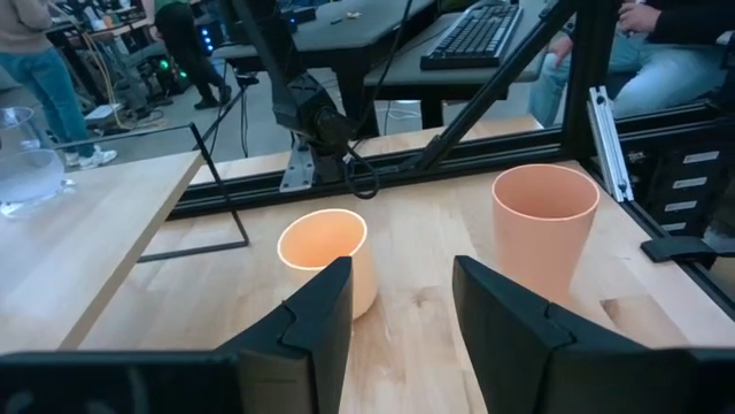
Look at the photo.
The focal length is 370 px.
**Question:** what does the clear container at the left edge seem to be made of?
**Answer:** it looks like it's made of clear glass or plastic.

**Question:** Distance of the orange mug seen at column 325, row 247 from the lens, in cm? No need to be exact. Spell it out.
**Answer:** thirty-nine centimetres

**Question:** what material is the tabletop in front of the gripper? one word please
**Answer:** wood

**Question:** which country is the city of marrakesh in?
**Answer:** morocco

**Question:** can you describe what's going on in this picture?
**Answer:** a dark gripper is reaching out over a work surface where two cups stand apart from each other, one light orange and one pinkish. behind them there's a black metal frame, and a keyboard sits on a desk further back. a few people are partly visible in the background of what looks like a busy workspace.

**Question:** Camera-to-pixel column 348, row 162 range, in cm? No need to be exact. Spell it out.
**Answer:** fifty-seven centimetres

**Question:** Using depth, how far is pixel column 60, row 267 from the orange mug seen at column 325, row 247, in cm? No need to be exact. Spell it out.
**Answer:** twenty-two centimetres

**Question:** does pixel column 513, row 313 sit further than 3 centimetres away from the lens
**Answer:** yes

